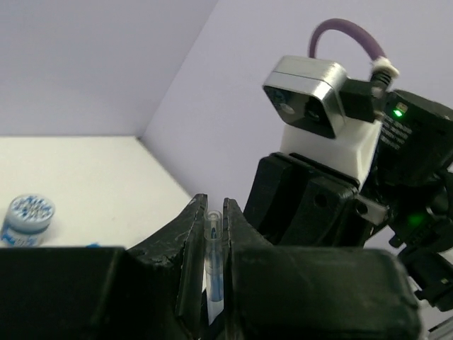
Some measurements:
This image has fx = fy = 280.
**Question:** Along the approach direction, how far is the round blue-grey patterned disc @ <28, 214> past the fingertips, in inches? A rough figure will do. Write numbers in words.
**Answer:** Five inches.

**Question:** Relative to my fingertips, how far to the side is the round blue-grey patterned disc @ <28, 214>, in inches? A rough figure will do. Write numbers in words.
**Answer:** Left by twelve inches.

